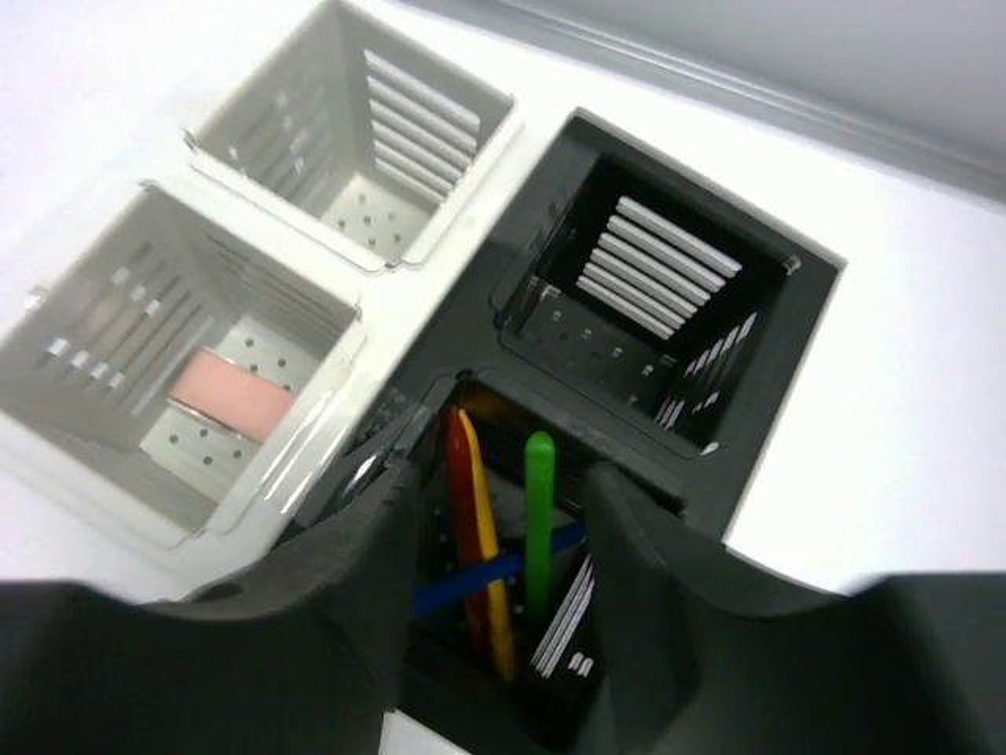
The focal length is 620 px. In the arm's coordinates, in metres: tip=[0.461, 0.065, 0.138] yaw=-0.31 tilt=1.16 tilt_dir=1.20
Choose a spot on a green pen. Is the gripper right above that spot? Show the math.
Green pen: pixel (539, 452)
Where the gripper would land: (480, 508)
Error right in the image ~ 0.013 m
Error up in the image ~ 0.012 m
Image right, in the arm's axes = (cos(yaw), sin(yaw)) = (cos(-0.31), sin(-0.31)) = (0.952, -0.305)
Image up, in the arm's axes = (-sin(yaw), cos(yaw)) = (0.305, 0.952)
Move = error right * image right + error up * image up = 0.013 * (0.952, -0.305) + 0.012 * (0.305, 0.952) = (0.016, 0.007) m
New position = tip + move = (0.461, 0.065) + (0.016, 0.007) = (0.477, 0.072) m
Distance to move = sqrt(0.016**2 + 0.007**2) = 0.017 m
Lined up (within 0.02 m)? 0.017 < 0.02, so yes
